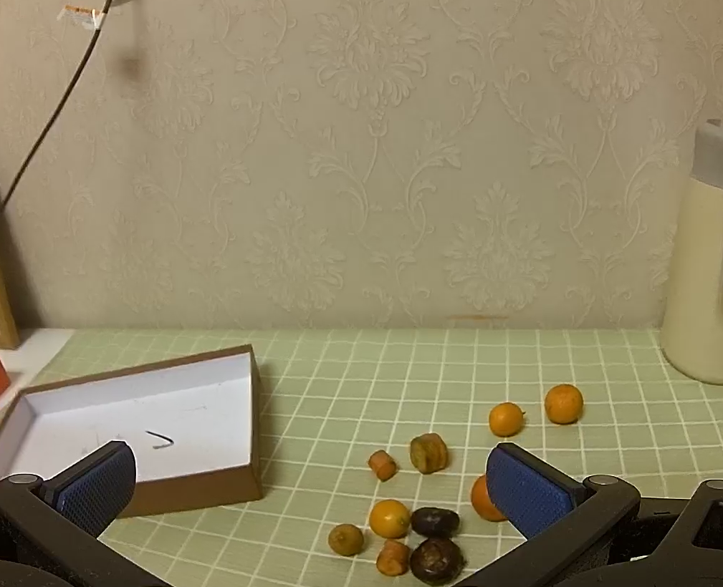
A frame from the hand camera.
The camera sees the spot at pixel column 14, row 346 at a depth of 77.7cm.
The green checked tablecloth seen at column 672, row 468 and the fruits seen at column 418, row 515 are 23.7cm apart.
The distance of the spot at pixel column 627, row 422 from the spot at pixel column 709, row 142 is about 28.2cm.
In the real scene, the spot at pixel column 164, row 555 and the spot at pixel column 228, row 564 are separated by 6.1cm, point to point.
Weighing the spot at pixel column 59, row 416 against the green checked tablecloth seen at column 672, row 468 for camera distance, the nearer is the green checked tablecloth seen at column 672, row 468.
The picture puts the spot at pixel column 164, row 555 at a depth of 39.5cm.
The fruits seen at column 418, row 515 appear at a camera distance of 38.7cm.
